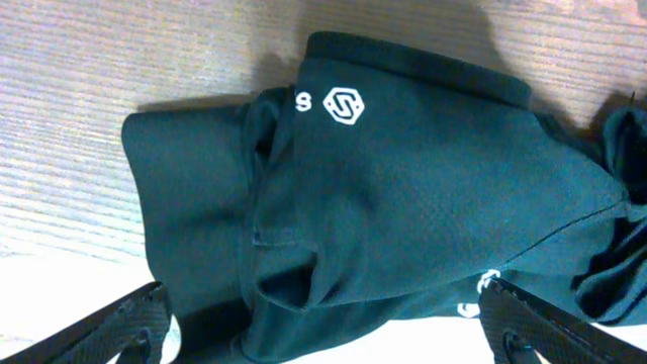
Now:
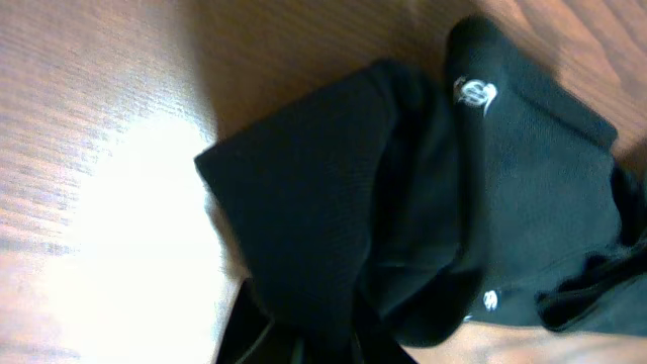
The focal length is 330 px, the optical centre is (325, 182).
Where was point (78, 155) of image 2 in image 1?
out of view
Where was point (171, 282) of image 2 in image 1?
[78, 274]
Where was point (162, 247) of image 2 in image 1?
[62, 243]
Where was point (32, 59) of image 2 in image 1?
out of view
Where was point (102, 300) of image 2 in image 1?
[33, 292]
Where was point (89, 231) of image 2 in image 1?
[7, 235]
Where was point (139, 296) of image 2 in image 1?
[58, 288]
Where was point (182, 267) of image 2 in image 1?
[82, 260]
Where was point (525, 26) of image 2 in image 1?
out of view
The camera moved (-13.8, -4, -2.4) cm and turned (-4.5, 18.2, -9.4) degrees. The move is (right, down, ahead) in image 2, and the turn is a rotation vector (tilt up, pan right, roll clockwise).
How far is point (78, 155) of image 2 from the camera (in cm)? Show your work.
In image 1: out of view, so can't triangulate
Depth by eye ~ 14.0 cm
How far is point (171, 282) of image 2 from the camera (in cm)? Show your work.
In image 1: (78, 274)
Lens distortion: small
Without the rotation = (78, 274) rotated by (4.5, -18.2, 9.4) degrees = (-155, 210)
Parallax in x = -155 - 171 = -326 px
Pixels from centre = -155 - 325 = -480 px
Depth = (focal length * move right - pixels from centre * move ahead) / parallax = (330 * (-13.8) - (-480) * (-2.4)) / (-326) = (-4554 - 1152) / (-326) = -5706 / (-326) = 17.5 cm
